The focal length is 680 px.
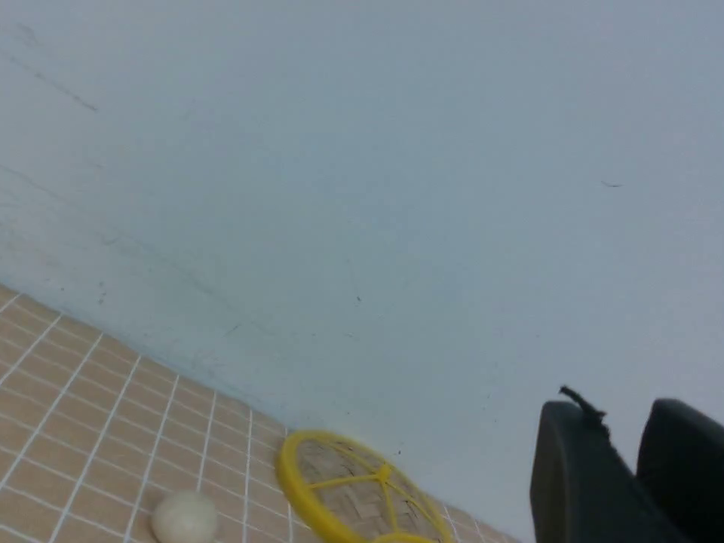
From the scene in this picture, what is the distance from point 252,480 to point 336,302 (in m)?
0.232

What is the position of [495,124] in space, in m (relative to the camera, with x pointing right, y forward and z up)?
(0.149, 0.770, 0.165)

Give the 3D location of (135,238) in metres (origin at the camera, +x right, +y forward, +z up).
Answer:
(-0.254, 0.763, 0.037)

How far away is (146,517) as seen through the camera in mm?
542

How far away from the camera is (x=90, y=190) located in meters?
0.741

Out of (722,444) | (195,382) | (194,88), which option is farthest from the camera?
(195,382)

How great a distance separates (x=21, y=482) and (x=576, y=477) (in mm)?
510

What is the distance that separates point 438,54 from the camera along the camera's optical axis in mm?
740

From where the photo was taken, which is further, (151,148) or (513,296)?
(513,296)

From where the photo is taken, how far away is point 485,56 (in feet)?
2.451

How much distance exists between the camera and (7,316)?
27.54 inches

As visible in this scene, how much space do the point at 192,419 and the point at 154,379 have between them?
7.1 centimetres

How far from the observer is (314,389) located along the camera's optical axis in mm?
845

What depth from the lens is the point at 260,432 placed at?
2.578ft

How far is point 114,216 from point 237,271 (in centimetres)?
14.8

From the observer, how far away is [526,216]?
31.81 inches

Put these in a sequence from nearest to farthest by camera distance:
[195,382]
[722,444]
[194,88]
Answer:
[722,444]
[194,88]
[195,382]

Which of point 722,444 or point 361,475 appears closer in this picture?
point 722,444

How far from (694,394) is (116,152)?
0.785m

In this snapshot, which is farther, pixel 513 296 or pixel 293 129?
pixel 513 296

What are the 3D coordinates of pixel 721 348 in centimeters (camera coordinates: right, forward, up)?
(46.8, 89.8, -10.0)

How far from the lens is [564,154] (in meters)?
0.790

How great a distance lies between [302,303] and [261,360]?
0.089 metres
